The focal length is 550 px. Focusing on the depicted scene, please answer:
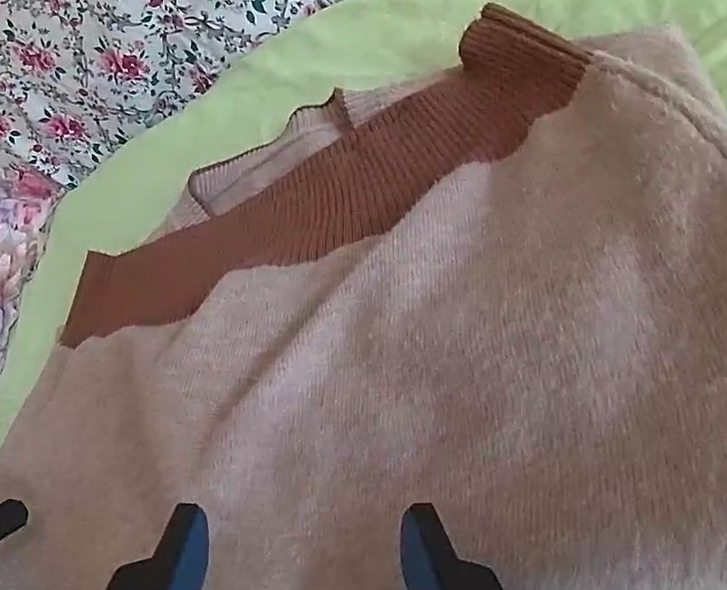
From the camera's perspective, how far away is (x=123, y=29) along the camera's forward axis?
1.393 ft

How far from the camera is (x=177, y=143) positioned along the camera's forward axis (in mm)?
455

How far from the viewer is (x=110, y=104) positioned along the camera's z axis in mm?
498

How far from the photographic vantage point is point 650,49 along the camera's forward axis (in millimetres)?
201

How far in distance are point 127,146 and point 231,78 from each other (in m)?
0.162

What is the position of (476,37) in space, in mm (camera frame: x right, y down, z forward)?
(59, -130, 250)

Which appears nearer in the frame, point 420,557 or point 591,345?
point 420,557

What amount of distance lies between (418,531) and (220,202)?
1.011 ft

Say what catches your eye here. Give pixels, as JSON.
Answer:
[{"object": "folded beige sweater", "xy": [485, 361]}]

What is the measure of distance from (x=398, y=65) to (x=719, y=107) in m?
0.217

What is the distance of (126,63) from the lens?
454 millimetres

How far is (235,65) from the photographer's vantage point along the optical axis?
456 millimetres

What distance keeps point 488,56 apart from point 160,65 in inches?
13.71

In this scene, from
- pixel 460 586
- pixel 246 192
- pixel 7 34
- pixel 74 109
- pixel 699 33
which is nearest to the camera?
pixel 460 586

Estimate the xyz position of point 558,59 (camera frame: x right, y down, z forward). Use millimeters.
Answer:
(87, -106, 215)

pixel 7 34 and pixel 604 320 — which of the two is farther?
pixel 7 34

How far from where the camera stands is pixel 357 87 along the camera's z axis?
1.150 feet

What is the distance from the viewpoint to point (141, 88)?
481 millimetres
